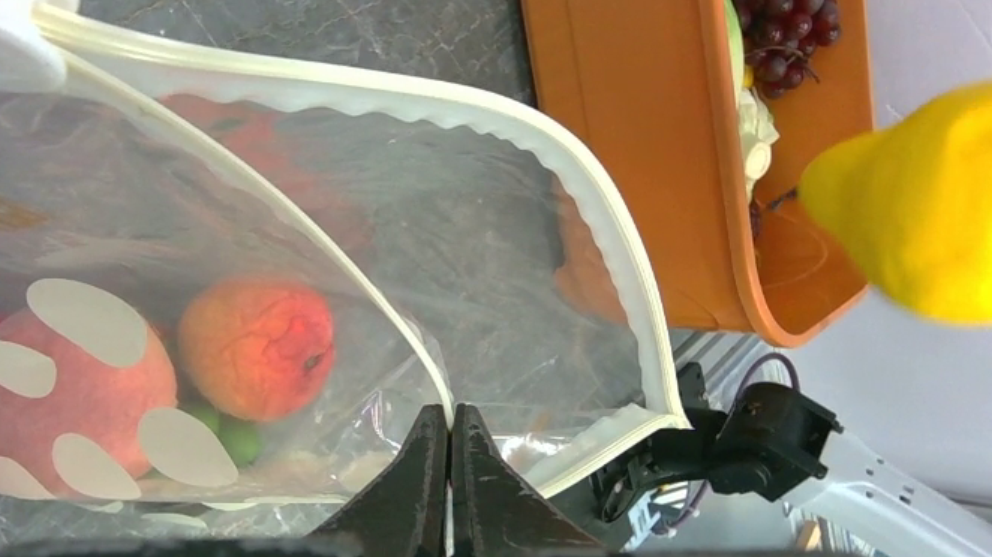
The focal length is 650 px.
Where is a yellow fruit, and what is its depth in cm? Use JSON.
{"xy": [944, 196], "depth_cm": 19.1}
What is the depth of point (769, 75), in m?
0.54
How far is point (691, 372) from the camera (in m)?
0.66
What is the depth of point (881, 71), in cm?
62.9
